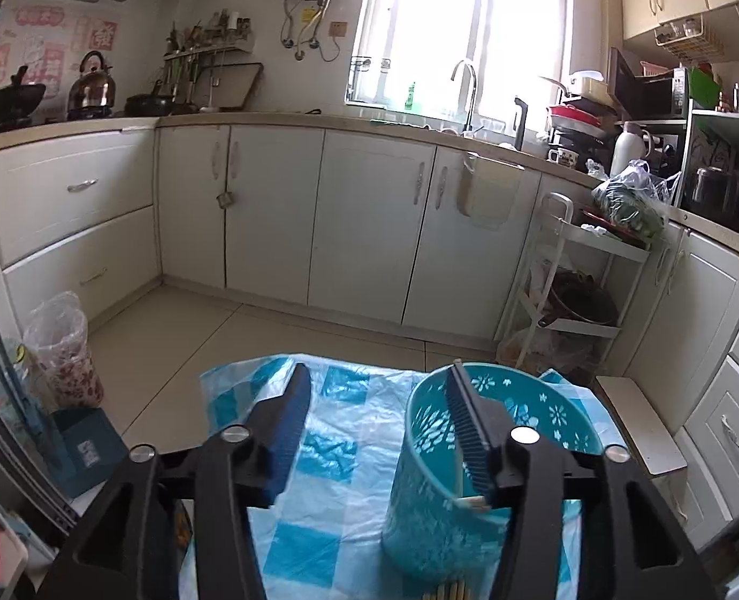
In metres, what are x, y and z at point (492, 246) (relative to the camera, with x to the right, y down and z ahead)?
(0.423, -0.182, 1.075)

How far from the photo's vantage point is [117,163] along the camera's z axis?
875 millimetres

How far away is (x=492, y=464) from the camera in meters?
0.07

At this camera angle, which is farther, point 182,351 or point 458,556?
point 182,351

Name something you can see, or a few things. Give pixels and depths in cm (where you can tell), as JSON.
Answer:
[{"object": "basket", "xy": [555, 416], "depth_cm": 20.1}, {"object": "white shelf cart", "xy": [571, 283], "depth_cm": 98.3}, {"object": "low bench", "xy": [641, 422], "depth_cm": 58.8}, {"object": "filled plastic bag", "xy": [63, 347]}]

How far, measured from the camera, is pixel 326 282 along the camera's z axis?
123.0cm

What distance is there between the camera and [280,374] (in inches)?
15.59

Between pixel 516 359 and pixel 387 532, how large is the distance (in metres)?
0.93

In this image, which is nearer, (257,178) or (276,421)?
(276,421)

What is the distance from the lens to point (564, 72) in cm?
118.1

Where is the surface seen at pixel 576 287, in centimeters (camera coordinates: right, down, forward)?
(71.0, -3.7, 97.3)

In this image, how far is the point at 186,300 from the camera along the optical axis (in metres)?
1.28

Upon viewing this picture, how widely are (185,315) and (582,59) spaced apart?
2.27 metres

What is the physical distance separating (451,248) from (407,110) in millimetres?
810

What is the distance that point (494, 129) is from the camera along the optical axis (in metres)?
1.38

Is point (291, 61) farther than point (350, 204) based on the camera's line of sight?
Yes

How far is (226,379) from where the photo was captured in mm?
478

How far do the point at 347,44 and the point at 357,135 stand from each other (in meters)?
0.78
